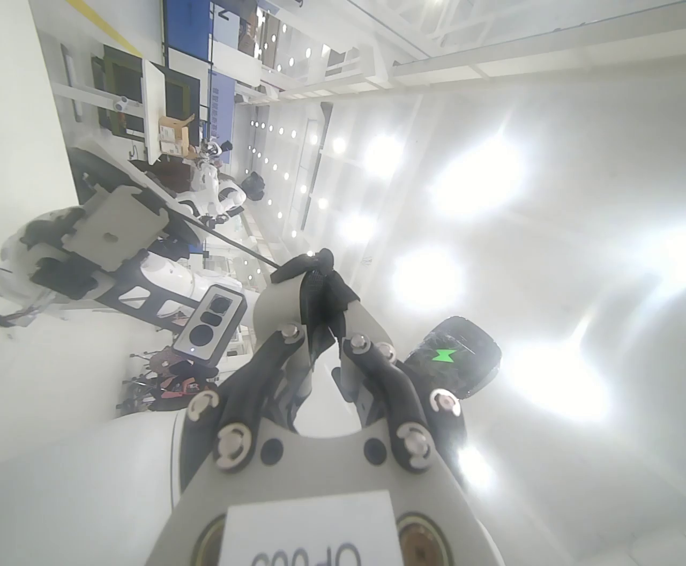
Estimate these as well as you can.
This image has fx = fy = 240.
I want to know how far point (570, 411) is from the camera. Give it in feet. Round it. Just the number.
=> 5
From this vantage point, how far off is point (587, 38) in feet? Round it. Just the number.
=> 4
Estimate depth: point (282, 65). Give it in feet. Round it. Just the number.
=> 18
How much depth separates point (297, 349) from point (285, 40) in feet? Round it. Just the number.
=> 17
Can you tell if point (593, 16) is more than 3 feet away from the camera? (Y/N)
=> Y
Is distance camera to point (497, 123) smaller than 4.4 feet? (Y/N)
=> N
Between point (282, 65) and point (297, 349), what's the distance in feet? Round it. Just the number.
=> 25
